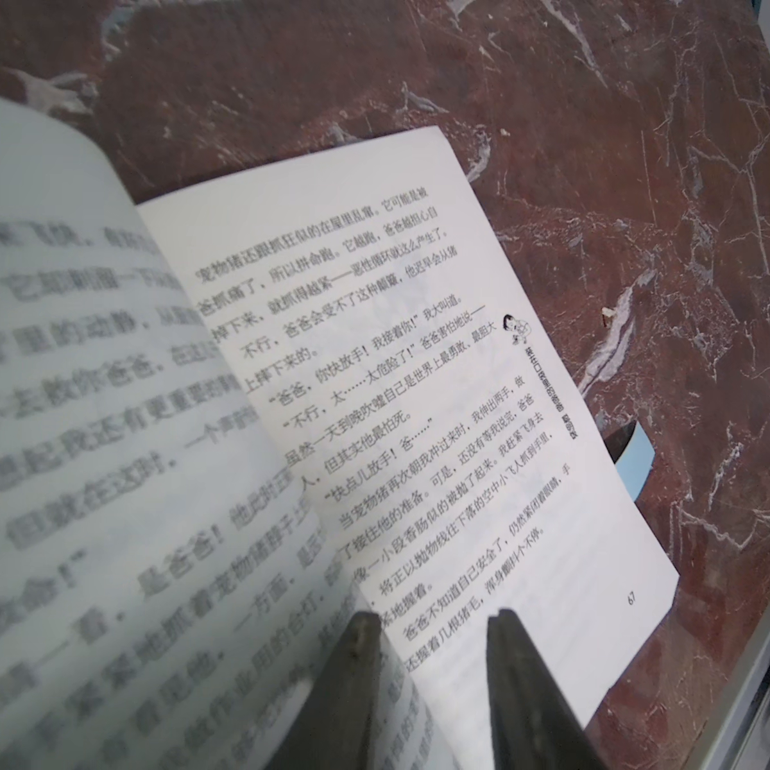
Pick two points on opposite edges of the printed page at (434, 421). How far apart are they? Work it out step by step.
Real size ≈ 23.4 cm
Edge pixels: (284, 161), (597, 703)
Size in the image = √((597 - 284)² + (703 - 161)²) = 626 px
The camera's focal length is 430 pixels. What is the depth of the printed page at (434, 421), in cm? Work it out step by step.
Depth = focal length × real size / size in the image = 430 × 23.4 / 626 = 16.1 cm
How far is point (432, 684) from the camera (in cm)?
14.2
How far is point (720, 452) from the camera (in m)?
0.264
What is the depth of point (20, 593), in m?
0.073
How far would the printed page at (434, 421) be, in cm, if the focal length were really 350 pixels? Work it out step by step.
Depth = focal length × real size / size in the image = 350 × 23.4 / 626 = 13.1 cm
